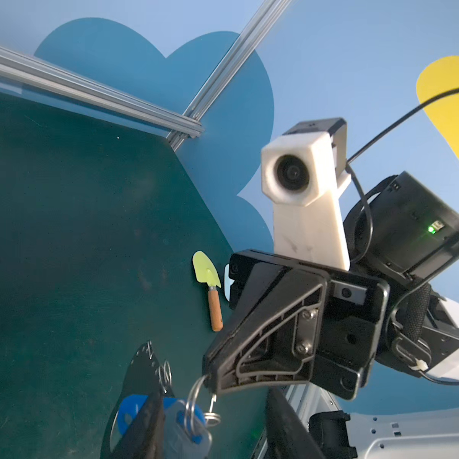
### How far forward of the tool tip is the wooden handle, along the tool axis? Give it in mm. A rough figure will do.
The wooden handle: 341 mm.

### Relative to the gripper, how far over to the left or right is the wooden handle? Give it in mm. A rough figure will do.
That's 8 mm to the right.

